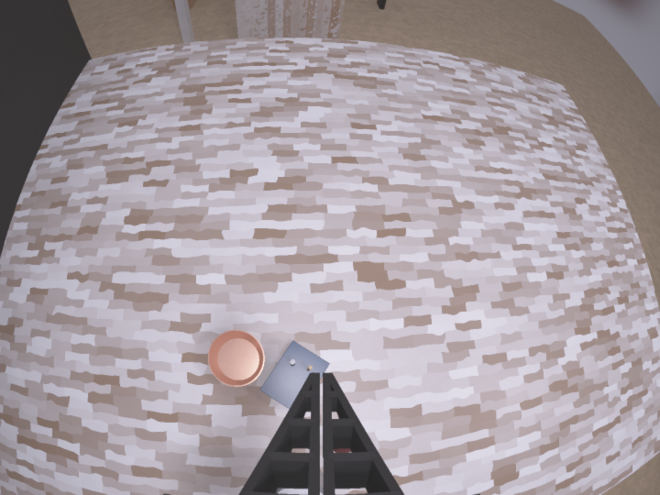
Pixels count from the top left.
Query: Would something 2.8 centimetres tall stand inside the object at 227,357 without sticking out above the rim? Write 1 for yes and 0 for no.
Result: 0
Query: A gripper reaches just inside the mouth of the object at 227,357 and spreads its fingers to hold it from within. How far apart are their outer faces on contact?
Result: 7.1 centimetres
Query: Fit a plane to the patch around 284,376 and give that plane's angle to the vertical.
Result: 90°
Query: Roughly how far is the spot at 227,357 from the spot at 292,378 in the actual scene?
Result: 9.4 centimetres
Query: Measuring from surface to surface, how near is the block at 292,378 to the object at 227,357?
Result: 1.1 centimetres
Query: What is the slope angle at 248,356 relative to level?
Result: 0°
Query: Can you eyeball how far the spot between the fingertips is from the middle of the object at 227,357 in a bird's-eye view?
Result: 9.1 centimetres
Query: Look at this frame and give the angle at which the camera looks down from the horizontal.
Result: 66°
